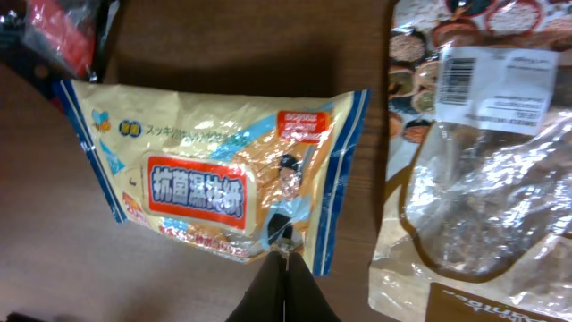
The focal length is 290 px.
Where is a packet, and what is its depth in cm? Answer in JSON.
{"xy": [221, 166], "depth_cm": 19.1}
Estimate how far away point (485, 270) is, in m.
0.171
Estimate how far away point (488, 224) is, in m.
0.166
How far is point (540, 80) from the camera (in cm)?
13.7
